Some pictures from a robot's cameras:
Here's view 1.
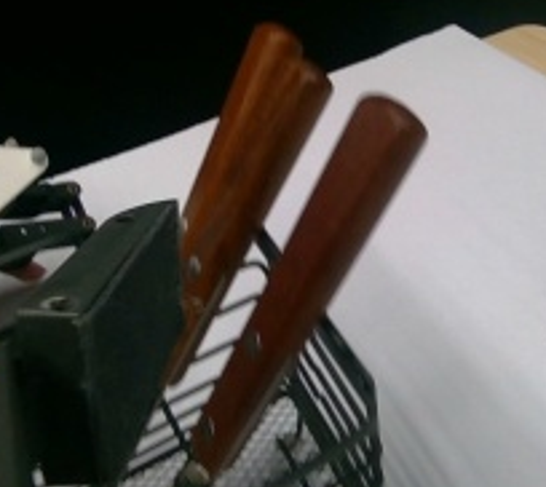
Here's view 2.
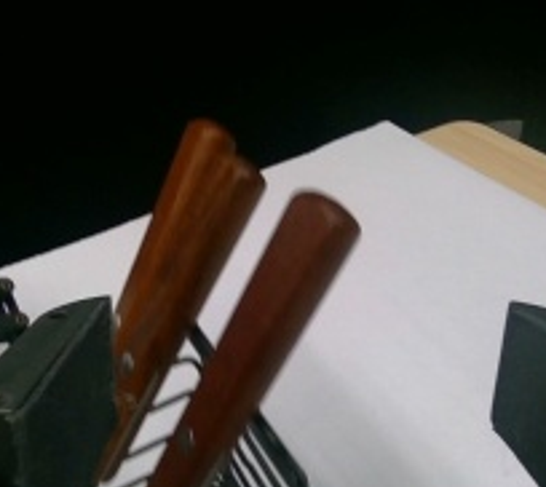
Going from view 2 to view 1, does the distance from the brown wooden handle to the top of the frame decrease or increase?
Decrease

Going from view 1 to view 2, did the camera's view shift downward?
No

